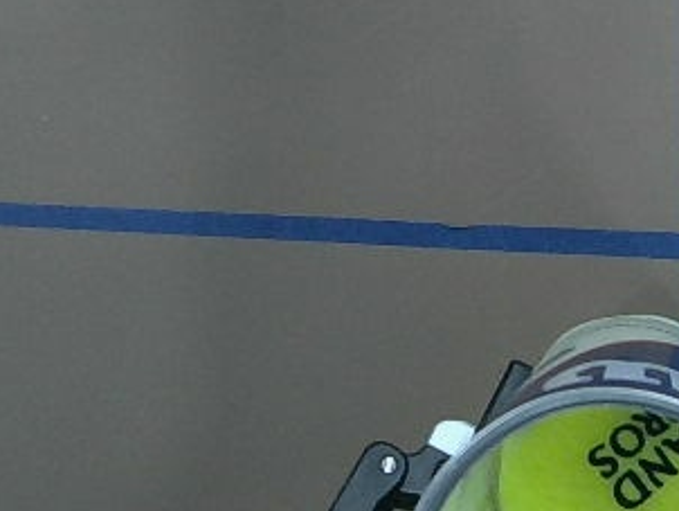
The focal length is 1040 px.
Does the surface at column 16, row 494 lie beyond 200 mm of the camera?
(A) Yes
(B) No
A
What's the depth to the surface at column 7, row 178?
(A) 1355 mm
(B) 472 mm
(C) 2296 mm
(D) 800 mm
B
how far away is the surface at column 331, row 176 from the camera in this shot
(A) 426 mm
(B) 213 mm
A
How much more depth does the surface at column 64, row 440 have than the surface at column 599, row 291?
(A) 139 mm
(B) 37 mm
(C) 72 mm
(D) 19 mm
C
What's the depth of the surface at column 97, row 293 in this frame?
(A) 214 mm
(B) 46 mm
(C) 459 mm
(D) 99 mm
C
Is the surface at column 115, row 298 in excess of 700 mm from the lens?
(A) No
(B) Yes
A
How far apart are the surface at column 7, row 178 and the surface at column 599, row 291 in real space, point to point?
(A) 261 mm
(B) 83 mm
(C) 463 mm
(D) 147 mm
A
